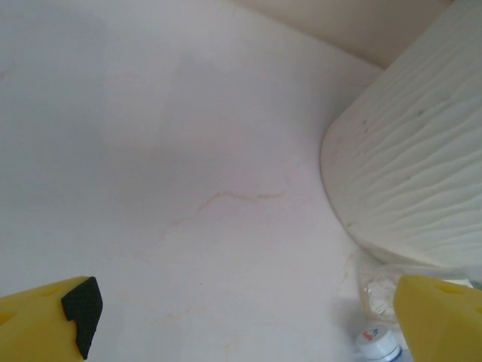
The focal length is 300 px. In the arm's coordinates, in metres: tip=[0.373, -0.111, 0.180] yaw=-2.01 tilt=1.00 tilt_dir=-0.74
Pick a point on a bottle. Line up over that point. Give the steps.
Bottle: pixel (377, 343)
Going straight down, the gripper lands at: (158, 318)
Error right in the picture ≈ 0.177 m
Error up in the picture ≈ -0.019 m
Picture right, in the arm's axes = (cos(yaw), sin(yaw)) = (cos(-2.01), sin(-2.01)) = (-0.425, -0.905)
Picture up, in the arm's axes = (-sin(yaw), cos(yaw)) = (0.905, -0.425)
Move = error right · picture right + error up · picture up = 0.177 · (-0.425, -0.905) + (-0.019) · (0.905, -0.425) = (-0.092, -0.152) m
Goal = tip + move = (0.373, -0.111) + (-0.092, -0.152) = (0.281, -0.263) m
Distance to move = √((-0.092)² + (-0.152)²) = 0.178 m
Lined up before moving (within 0.02 m)? 0.178 ≥ 0.02, so no
